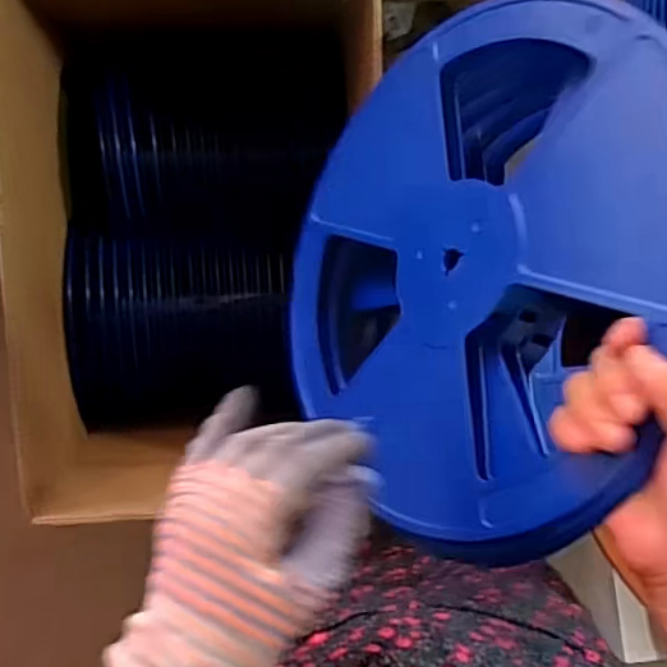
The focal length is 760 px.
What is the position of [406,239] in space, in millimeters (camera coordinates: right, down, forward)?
(48, -62, 497)

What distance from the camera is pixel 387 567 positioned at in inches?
32.11

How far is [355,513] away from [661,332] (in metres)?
0.168

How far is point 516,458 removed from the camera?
41.9 cm

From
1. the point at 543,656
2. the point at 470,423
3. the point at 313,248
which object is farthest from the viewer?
the point at 313,248

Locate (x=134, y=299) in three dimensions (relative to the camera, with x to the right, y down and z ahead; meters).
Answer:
(-0.248, -0.043, 0.948)

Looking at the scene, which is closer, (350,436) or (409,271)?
(350,436)

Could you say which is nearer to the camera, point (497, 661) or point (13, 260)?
point (497, 661)

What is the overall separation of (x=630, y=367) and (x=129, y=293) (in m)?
0.721

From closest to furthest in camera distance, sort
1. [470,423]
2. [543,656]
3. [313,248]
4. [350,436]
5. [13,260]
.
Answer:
[350,436], [470,423], [543,656], [313,248], [13,260]

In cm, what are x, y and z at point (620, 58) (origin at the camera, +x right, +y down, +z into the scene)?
(15.1, -14.5, 39.6)

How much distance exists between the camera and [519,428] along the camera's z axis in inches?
16.61

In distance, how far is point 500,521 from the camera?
0.405 meters

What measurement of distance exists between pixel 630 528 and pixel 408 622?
176mm

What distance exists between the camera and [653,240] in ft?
1.314

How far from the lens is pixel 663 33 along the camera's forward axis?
381 millimetres

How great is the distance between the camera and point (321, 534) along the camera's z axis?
335mm

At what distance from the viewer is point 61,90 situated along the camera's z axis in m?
0.943

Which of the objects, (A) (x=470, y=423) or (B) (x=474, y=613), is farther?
(B) (x=474, y=613)

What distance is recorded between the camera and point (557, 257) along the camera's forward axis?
0.415 metres

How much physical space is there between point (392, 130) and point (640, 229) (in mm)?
193

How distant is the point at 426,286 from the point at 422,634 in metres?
0.213

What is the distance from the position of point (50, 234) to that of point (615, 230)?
2.314ft
